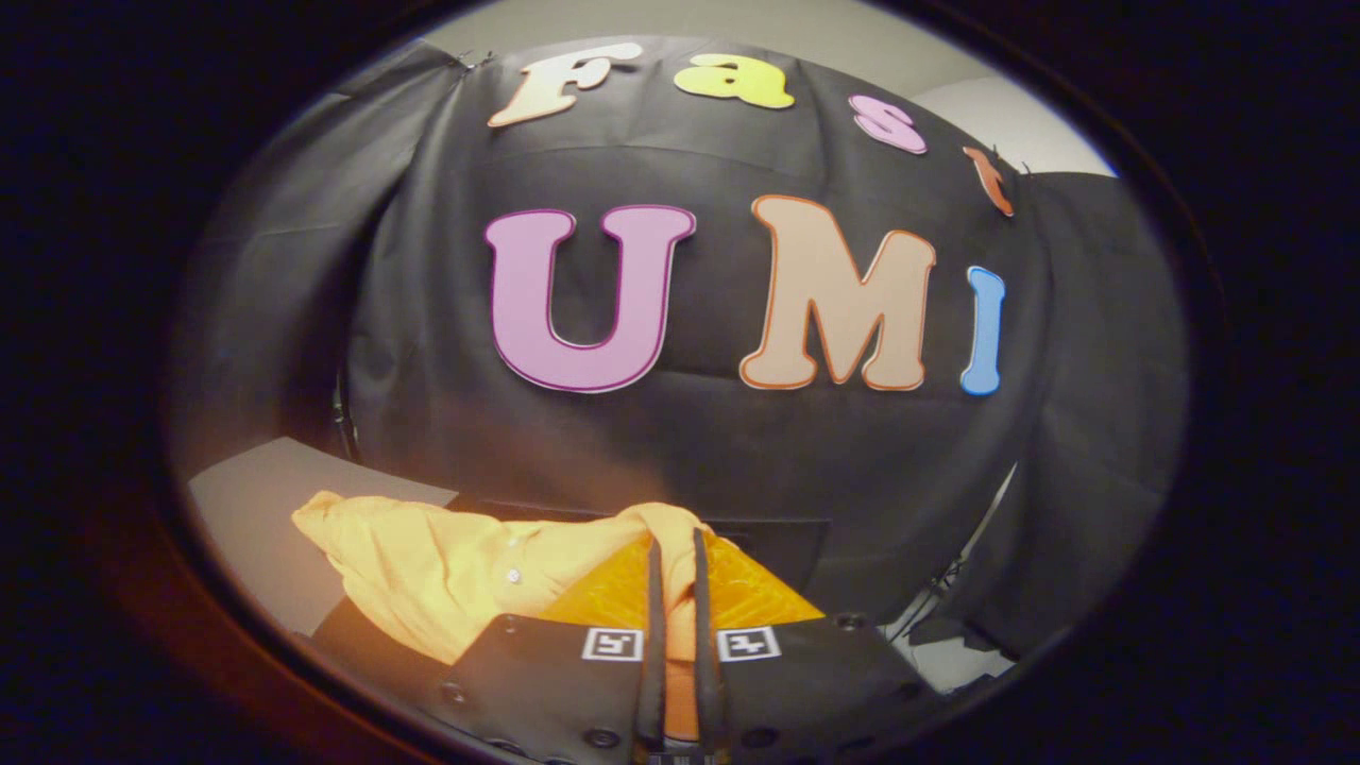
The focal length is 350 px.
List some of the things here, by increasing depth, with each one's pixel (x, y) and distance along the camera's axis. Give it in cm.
- purple letter: [524, 244], 40.3 cm
- yellow letter: [813, 267], 40.3 cm

